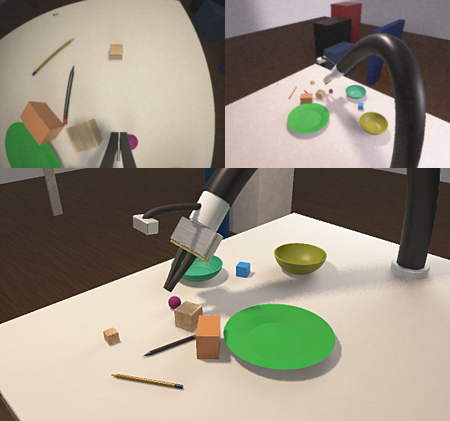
The offset in depth of the pen seen at (67,97) relative to the ball seen at (132,141) is four centimetres.
The offset in depth of point (148,102) relative to the block seen at (41,122) is four centimetres.
The offset in depth of point (222,142) relative to point (167,143) is fifty-seven centimetres.
Relative to the camera, point (174,38) sits at a depth of twenty-one centimetres.
